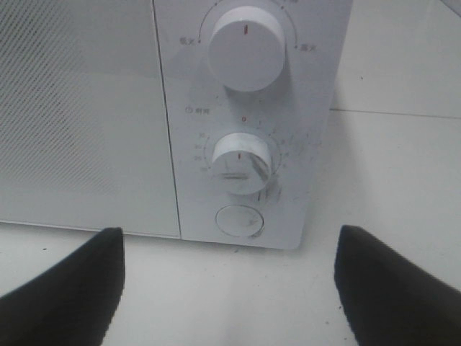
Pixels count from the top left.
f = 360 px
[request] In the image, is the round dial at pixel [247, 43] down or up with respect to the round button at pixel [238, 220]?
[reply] up
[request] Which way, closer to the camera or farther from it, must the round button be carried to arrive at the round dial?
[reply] closer
